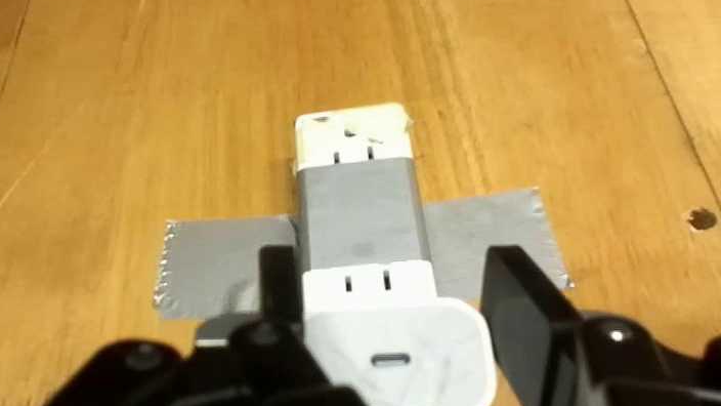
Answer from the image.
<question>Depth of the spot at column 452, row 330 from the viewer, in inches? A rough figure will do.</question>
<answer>Approximately 7 in.</answer>
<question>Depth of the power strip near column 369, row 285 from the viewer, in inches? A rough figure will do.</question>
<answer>Approximately 10 in.</answer>
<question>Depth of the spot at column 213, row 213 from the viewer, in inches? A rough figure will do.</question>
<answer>Approximately 12 in.</answer>
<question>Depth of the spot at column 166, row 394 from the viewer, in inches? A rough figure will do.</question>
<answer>Approximately 4 in.</answer>
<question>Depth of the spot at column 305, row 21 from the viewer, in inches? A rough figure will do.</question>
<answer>Approximately 16 in.</answer>
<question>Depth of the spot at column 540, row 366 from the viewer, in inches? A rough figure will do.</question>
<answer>Approximately 6 in.</answer>
